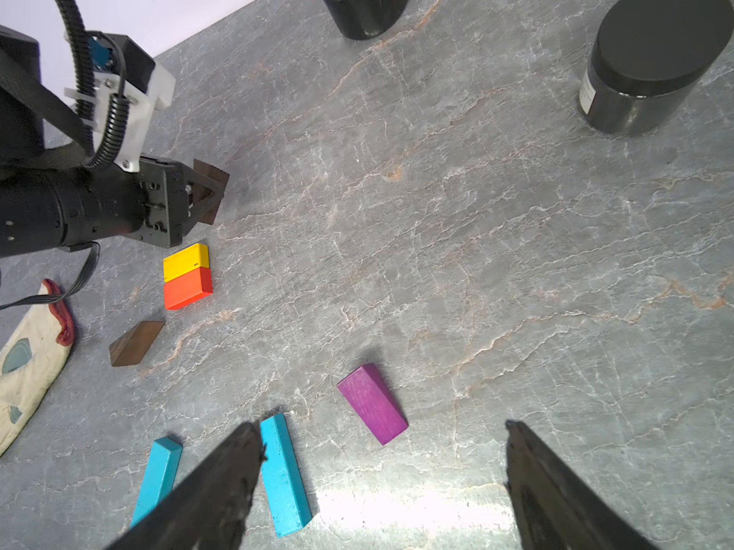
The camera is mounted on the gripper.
The yellow block at pixel (185, 261): still ahead of the fingertips after they advance 60 cm in the direction they face? No.
Which way to the red block at pixel (189, 288) from the tool tip, left or right? Tell me briefly. My answer: left.
Figure out the distance from the fingertips to the black round jar at pixel (650, 66). In centimeters, please. Tell me briefly. I'd put it at 26.5 cm.
State the lateral offset of the yellow block at pixel (185, 261) with respect to the gripper tips. In centimeters, please. Tell me briefly. Around 23.4 cm left.
